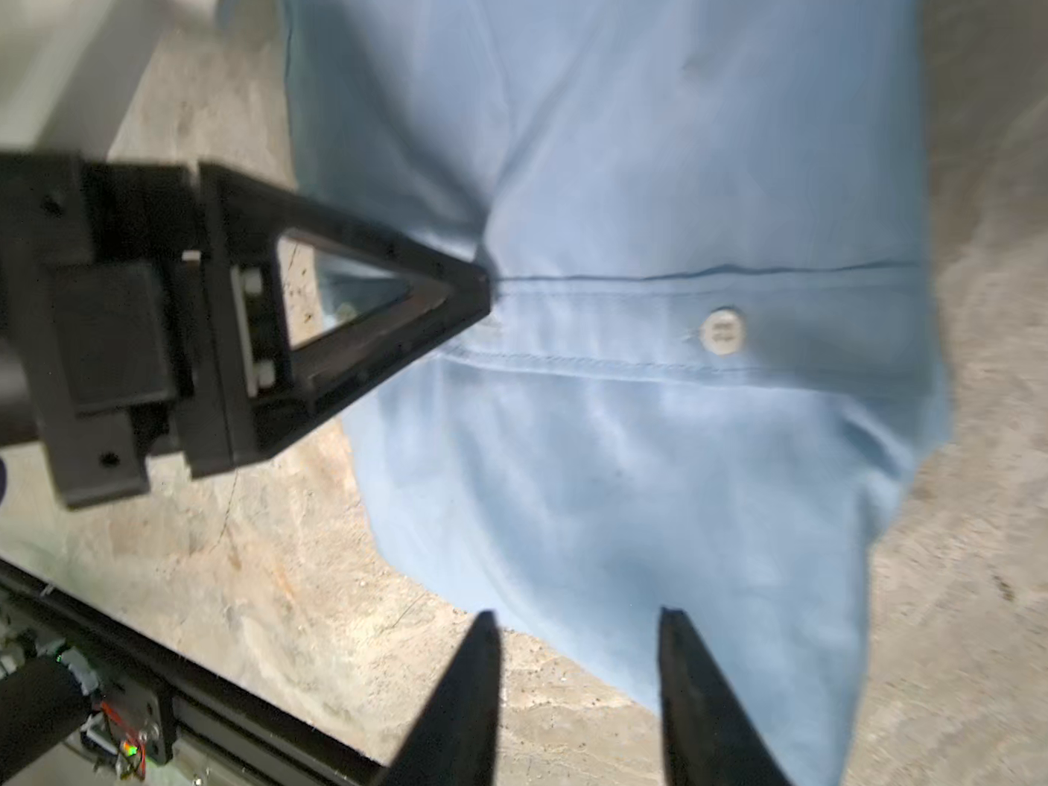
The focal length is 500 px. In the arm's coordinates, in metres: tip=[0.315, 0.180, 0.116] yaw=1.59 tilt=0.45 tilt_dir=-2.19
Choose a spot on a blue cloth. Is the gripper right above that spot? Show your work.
Blue cloth: pixel (613, 100)
Going straight down, the gripper lands at: (647, 476)
Offset right in the image ≈ -0.012 m
Offset up in the image ≈ 0.103 m
Image right, in the arm's axes = (cos(yaw), sin(yaw)) = (cos(1.59), sin(1.59)) = (-0.019, 1.000)
Image up, in the arm's axes = (-sin(yaw), cos(yaw)) = (-1.000, -0.019)
Move = offset right × image right + offset up × image up = -0.012 × (-0.019, 1.000) + 0.103 × (-1.000, -0.019) = (-0.103, -0.014) m
Goal = tip + move = (0.315, 0.180) + (-0.103, -0.014) = (0.212, 0.166) m
Distance to move = √((-0.103)² + (-0.014)²) = 0.104 m
Lined up (within 0.02 m)? 0.104 ≥ 0.02, so no
